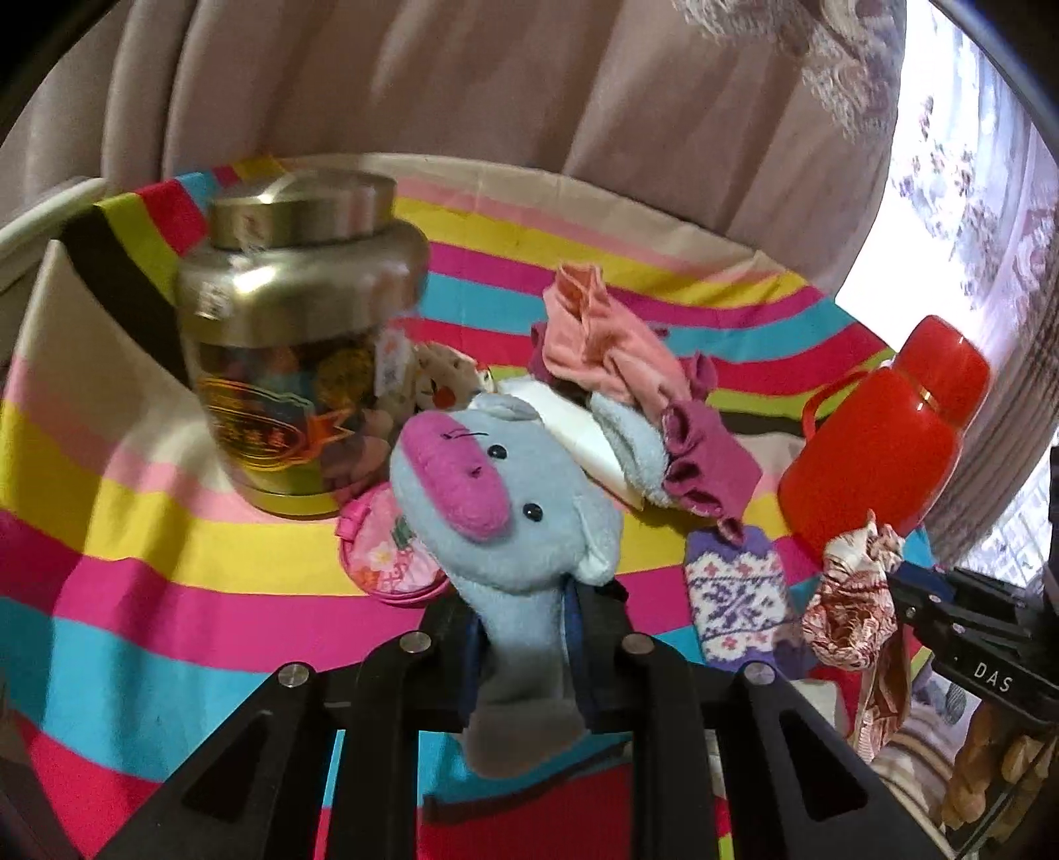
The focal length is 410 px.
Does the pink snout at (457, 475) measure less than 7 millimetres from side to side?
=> no
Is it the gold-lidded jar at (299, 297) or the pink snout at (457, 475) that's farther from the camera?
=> the gold-lidded jar
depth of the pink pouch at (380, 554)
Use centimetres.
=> 18.5 centimetres
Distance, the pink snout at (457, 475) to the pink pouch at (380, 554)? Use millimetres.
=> 118 millimetres
